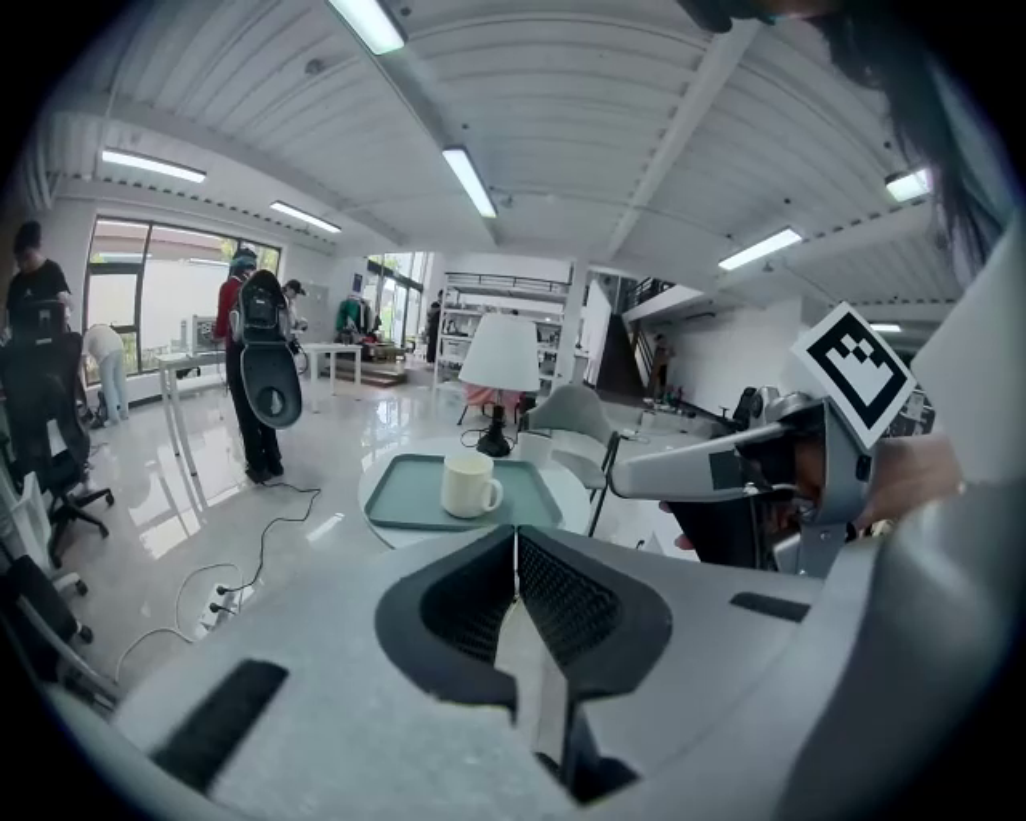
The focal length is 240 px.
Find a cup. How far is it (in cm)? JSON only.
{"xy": [472, 494], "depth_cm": 36.7}
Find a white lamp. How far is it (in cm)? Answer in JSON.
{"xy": [500, 359], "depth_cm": 54.5}
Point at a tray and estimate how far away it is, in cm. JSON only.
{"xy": [407, 494], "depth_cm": 41.9}
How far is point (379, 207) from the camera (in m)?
2.658
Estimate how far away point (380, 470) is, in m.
0.461
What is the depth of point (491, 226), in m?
3.112
